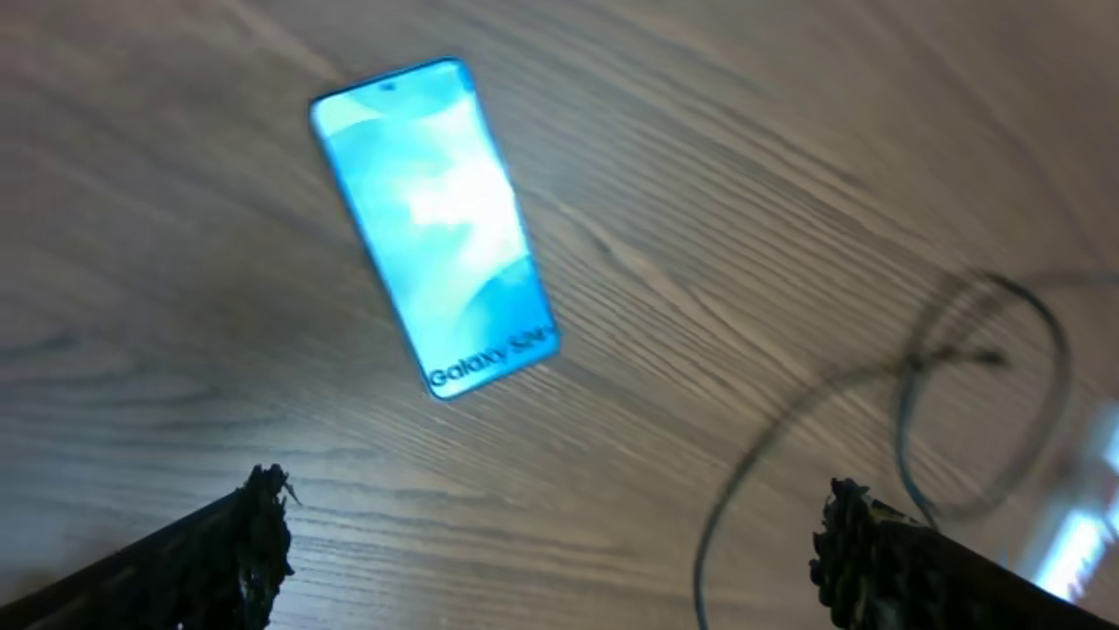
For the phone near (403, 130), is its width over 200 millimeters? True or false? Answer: false
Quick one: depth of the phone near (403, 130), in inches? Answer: 10.4 inches
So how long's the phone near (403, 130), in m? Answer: 0.157 meters
